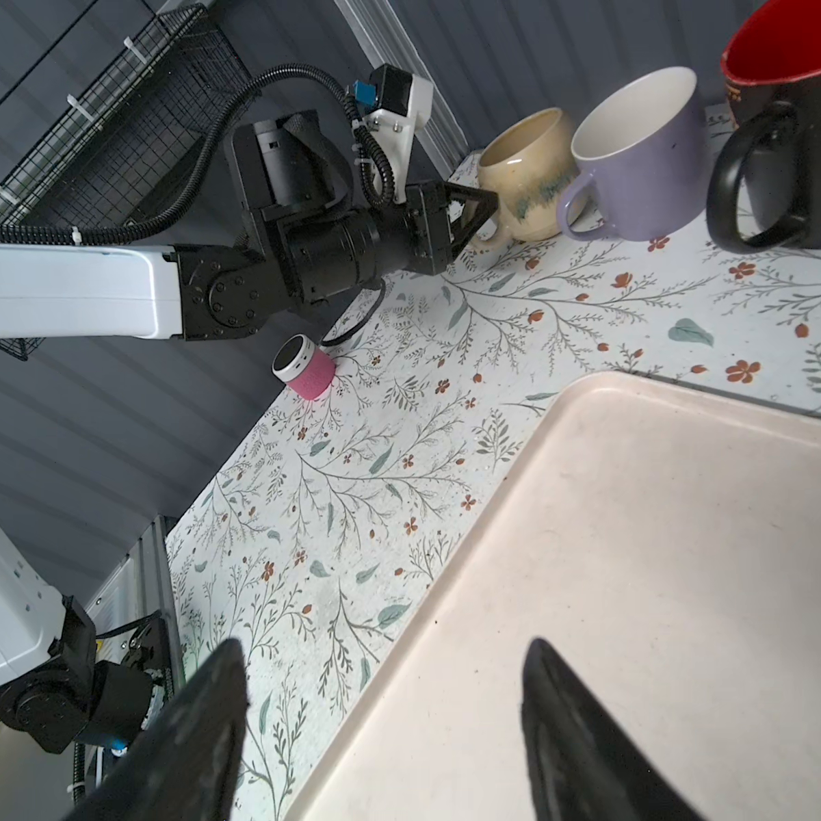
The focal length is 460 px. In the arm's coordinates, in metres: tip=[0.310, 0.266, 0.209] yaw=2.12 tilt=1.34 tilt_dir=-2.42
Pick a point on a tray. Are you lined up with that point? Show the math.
Tray: at (793, 585)
Going straight down, the gripper lands at: (649, 810)
Offset right in the picture ≈ 0.090 m
Offset up in the picture ≈ 0.067 m
Picture right, in the arm's axes = (cos(yaw), sin(yaw)) = (cos(2.12), sin(2.12)) = (-0.522, 0.853)
Picture up, in the arm's axes = (-sin(yaw), cos(yaw)) = (-0.853, -0.522)
Move = offset right × picture right + offset up × picture up = 0.090 × (-0.522, 0.853) + 0.067 × (-0.853, -0.522) = (-0.104, 0.042) m
Goal = tip + move = (0.310, 0.266) + (-0.104, 0.042) = (0.206, 0.308) m
Length of the move = √((-0.104)² + 0.042²) = 0.112 m
Lined up (within 0.02 m)? 0.112 ≥ 0.02, so no
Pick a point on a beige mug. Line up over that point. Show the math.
Beige mug: at (528, 166)
Going straight down, the gripper lands at: (649, 810)
Offset right in the picture ≈ 0.080 m (as if seen from straight overhead; perspective puts the point's pixel left of the landing spot)
Offset up in the picture ≈ 0.383 m
Picture right, in the arm's axes = (cos(yaw), sin(yaw)) = (cos(2.12), sin(2.12)) = (-0.522, 0.853)
Picture up, in the arm's axes = (-sin(yaw), cos(yaw)) = (-0.853, -0.522)
Move = offset right × picture right + offset up × picture up = 0.080 × (-0.522, 0.853) + 0.383 × (-0.853, -0.522) = (-0.368, -0.132) m
Goal = tip + move = (0.310, 0.266) + (-0.368, -0.132) = (-0.058, 0.134) m
Length of the move = √((-0.368)² + (-0.132)²) = 0.391 m
Already lined up (within 0.02 m)? 0.391 ≥ 0.02, so no
